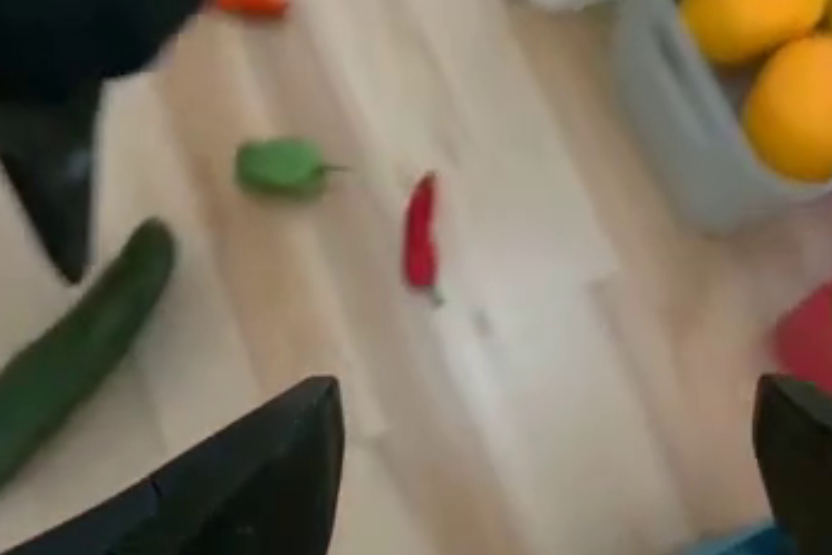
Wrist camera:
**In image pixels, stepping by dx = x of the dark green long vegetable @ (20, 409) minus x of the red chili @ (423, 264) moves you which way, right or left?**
Left.

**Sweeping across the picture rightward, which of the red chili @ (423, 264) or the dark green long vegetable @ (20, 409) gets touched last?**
The red chili.

